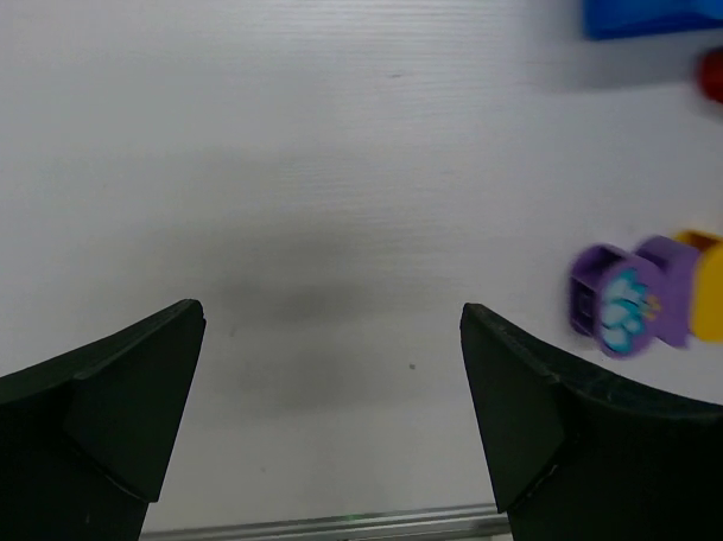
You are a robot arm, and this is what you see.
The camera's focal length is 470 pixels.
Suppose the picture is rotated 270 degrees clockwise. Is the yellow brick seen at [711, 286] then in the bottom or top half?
top

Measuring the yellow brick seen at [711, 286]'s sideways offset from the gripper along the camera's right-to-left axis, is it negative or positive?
negative

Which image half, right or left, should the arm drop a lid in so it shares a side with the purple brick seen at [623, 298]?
right

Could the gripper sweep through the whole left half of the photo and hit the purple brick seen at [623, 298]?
no

